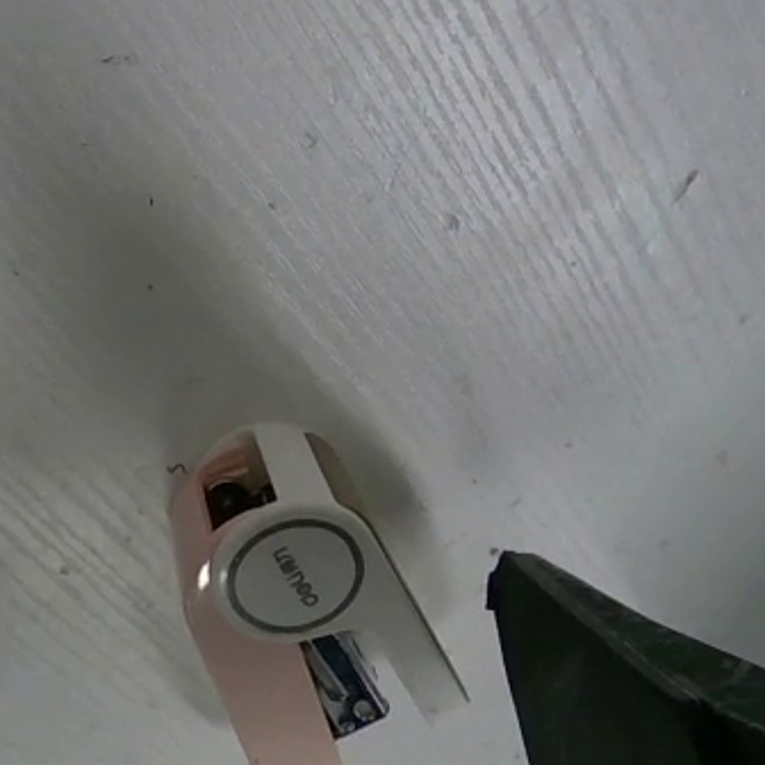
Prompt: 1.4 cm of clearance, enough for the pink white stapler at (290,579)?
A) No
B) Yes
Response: A)

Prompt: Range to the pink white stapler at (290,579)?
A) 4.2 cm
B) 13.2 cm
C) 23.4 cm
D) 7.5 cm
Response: B)

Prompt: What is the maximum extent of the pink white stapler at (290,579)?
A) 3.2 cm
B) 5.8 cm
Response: B)

